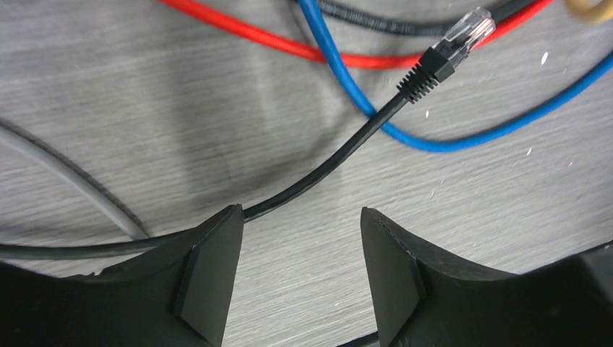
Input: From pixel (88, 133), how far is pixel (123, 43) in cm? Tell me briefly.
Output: roughly 4.0 centimeters
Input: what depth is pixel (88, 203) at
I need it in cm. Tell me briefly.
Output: About 14.0 centimeters.
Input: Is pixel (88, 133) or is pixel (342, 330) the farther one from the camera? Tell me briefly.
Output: Pixel (342, 330), I'd say.
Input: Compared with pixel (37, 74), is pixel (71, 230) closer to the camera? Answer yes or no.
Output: No
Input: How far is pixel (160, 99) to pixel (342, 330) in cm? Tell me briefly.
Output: About 20.2 centimeters.
